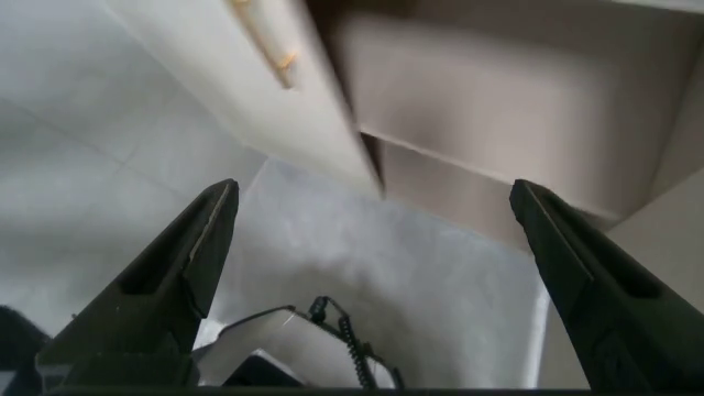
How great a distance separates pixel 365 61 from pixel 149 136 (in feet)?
1.43

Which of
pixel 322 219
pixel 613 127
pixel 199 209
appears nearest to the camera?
pixel 199 209

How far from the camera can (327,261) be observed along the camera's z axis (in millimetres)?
889

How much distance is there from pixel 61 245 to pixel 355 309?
0.59 m

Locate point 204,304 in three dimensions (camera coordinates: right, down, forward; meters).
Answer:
(-0.047, 0.035, 0.117)

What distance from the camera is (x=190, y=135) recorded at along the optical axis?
2.529 ft

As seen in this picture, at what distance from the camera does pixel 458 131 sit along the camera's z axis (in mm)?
506

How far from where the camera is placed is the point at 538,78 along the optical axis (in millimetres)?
501

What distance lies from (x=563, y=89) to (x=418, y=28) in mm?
245

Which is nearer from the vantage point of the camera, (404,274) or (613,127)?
(613,127)

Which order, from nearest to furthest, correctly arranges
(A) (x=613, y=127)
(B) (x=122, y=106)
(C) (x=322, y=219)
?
(A) (x=613, y=127) → (B) (x=122, y=106) → (C) (x=322, y=219)

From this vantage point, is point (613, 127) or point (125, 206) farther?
point (125, 206)

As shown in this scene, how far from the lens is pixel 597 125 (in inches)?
18.01

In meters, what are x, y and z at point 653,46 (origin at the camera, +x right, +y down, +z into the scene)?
(0.399, -0.196, 0.470)

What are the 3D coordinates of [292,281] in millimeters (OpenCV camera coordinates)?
(-147, 216, 918)

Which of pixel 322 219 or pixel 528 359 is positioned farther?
pixel 322 219

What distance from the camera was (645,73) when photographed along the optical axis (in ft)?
1.52

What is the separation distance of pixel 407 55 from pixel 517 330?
55.8 cm

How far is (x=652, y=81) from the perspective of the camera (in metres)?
0.46

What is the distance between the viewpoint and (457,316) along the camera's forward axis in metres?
0.75

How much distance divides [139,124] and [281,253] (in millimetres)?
450

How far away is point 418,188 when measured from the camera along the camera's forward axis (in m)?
0.76

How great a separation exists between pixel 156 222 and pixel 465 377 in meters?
0.72
